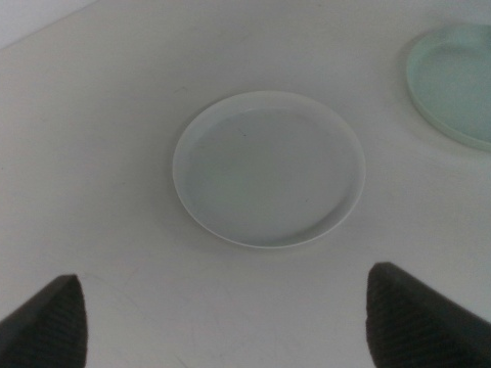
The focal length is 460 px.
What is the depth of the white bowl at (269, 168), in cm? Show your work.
Physical size ≈ 19.1 cm
Edges: (172, 169), (365, 169)
Size in the image = 365 − 172 = 193 px
Depth = focal length × physical size ÷ size in the image = 460 × 19.1 ÷ 193 = 45.5 cm
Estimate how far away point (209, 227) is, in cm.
42.8
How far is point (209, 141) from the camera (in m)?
0.493
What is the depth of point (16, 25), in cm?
60.1
